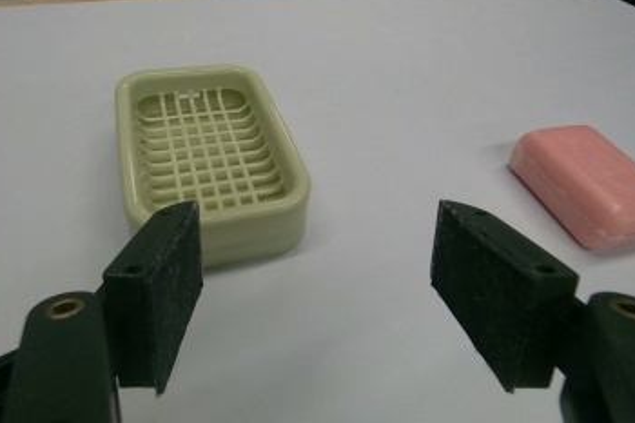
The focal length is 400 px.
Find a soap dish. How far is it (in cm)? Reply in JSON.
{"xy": [207, 158], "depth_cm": 20.7}
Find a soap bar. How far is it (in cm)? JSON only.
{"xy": [599, 182], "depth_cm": 21.0}
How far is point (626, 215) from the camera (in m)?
0.198
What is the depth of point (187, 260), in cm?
8.9
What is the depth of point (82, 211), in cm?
20.0
